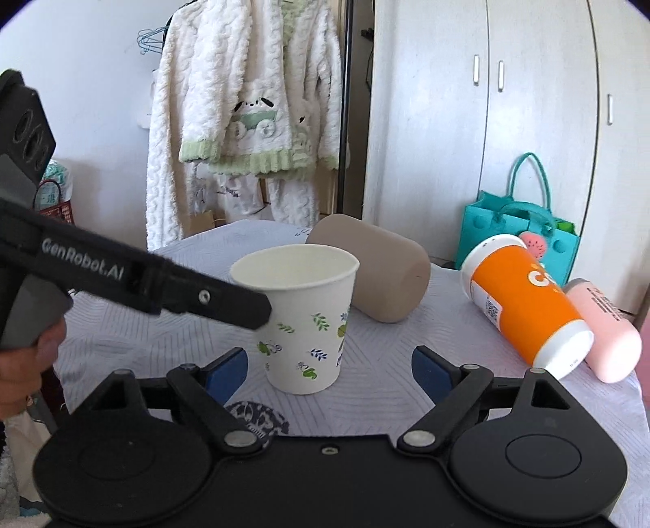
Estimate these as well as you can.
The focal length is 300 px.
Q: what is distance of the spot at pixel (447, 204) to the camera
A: Its depth is about 31.8 inches.
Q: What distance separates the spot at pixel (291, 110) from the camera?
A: Roughly 27.0 inches from the viewpoint.
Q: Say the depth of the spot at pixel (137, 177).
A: It's about 44.5 inches away.
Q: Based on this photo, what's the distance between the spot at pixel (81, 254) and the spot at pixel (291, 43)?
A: The distance is about 32.9 inches.
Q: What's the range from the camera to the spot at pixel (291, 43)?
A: About 24.2 inches.
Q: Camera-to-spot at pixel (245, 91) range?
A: Maybe 23.0 inches.
